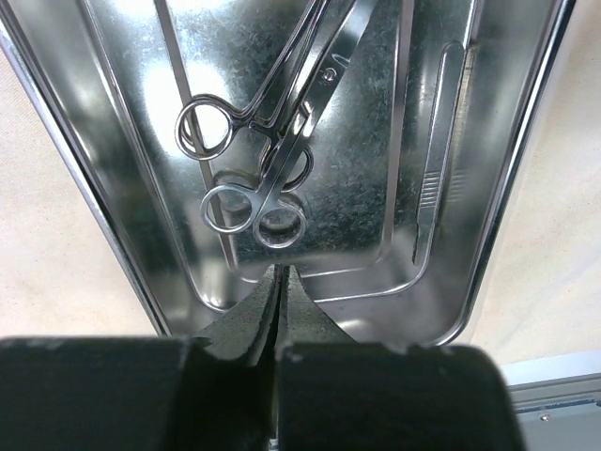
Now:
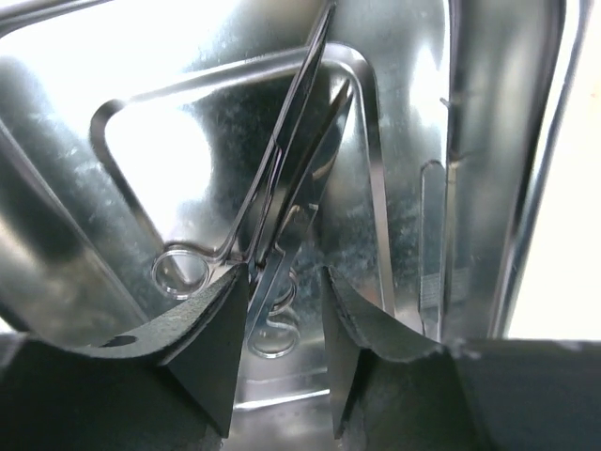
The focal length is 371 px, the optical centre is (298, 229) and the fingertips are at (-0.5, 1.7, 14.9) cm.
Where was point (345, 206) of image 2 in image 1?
[370, 77]
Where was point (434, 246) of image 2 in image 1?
[442, 139]
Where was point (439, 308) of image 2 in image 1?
[434, 214]
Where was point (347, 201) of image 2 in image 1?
[373, 71]
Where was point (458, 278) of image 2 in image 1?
[457, 181]
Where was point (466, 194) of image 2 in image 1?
[477, 84]
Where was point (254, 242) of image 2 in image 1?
[279, 107]
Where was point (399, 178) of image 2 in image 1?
[422, 55]
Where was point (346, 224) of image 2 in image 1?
[368, 97]
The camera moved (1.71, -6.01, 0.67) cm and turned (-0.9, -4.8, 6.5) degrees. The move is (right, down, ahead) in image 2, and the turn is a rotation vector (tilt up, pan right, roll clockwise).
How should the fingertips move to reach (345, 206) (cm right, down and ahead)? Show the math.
Match in image 1: (370, 77)
Lens distortion: small
Without the rotation = (370, 77) rotated by (0.9, 4.8, -6.5) degrees = (385, 58)
Disparity in y = 58 − 206 = -148 px
Pixels from centre = 58 − 229 = -171 px
Depth = (focal length × move down − pixels from centre × move ahead) ÷ disparity = (371 × (-6.01) − (-171) × 0.67) ÷ (-148) = (-2229.71 − (-114.57)) ÷ (-148) = -2115.14 ÷ (-148) = 14.3 cm
Right of the camera = (x − centre x) × depth ÷ focal length = (345 − 298) × 14.3 ÷ 371 = 1.8 cm
Down from the camera = (y − centre y) × depth ÷ focal length = (206 − 229) × 14.3 ÷ 371 = -0.9 cm
From the fingertips = (right, down, depth) − fingertips = (1.8, -0.9, 14.3) − (-0.5, 1.7, 14.9) = (2.3, -2.6, -0.6) cm
Between the fingers? no
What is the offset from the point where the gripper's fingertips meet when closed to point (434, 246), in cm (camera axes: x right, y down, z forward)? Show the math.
Match in image 1: (442, 139)
Lens distortion: small
Without the rotation = (442, 139) rotated by (0.9, 4.8, -6.5) degrees = (468, 111)
Disparity in y = 111 − 246 = -135 px
Pixels from centre = 111 − 229 = -118 px
Depth = (focal length × move down − pixels from centre × move ahead) ÷ disparity = (371 × (-6.01) − (-118) × 0.67) ÷ (-135) = (-2229.71 − (-79.06)) ÷ (-135) = -2150.65 ÷ (-135) = 15.9 cm
Right of the camera = (x − centre x) × depth ÷ focal length = (434 − 298) × 15.9 ÷ 371 = 5.8 cm
Down from the camera = (y − centre y) × depth ÷ focal length = (246 − 229) × 15.9 ÷ 371 = 0.7 cm
From the fingertips = (right, down, depth) − fingertips = (5.8, 0.7, 15.9) − (-0.5, 1.7, 14.9) = (6.3, -1.0, 1.0) cm
Between the fingers? no
